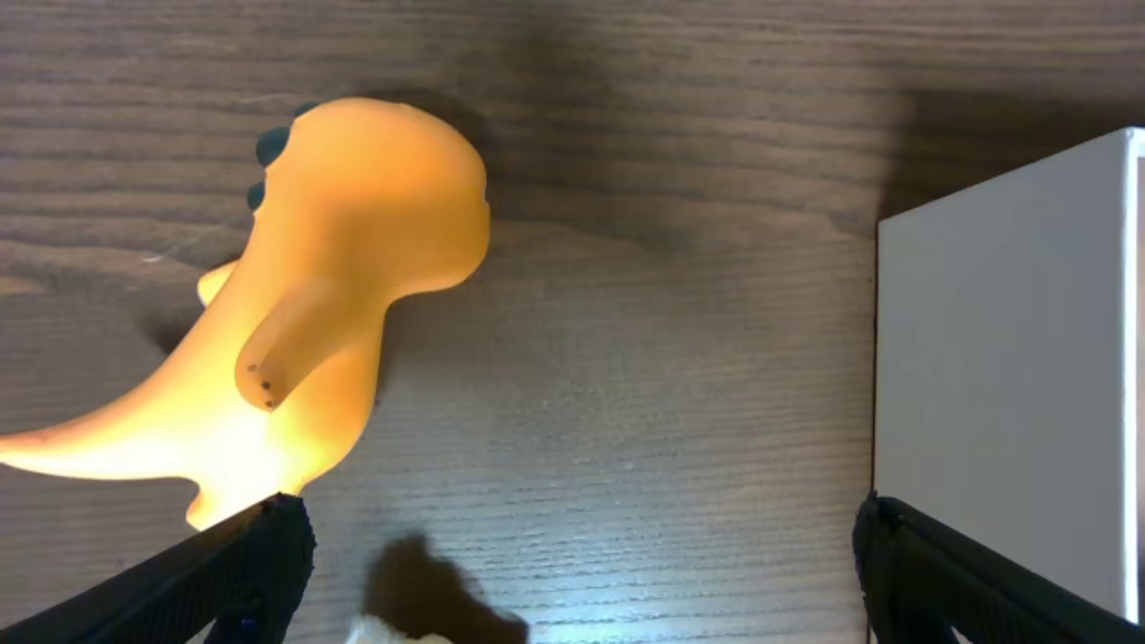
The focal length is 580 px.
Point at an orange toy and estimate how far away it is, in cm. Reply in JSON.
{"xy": [240, 421], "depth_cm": 15.6}
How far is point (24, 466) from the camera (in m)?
0.149
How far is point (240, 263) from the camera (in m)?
0.170
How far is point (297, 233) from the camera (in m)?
0.159
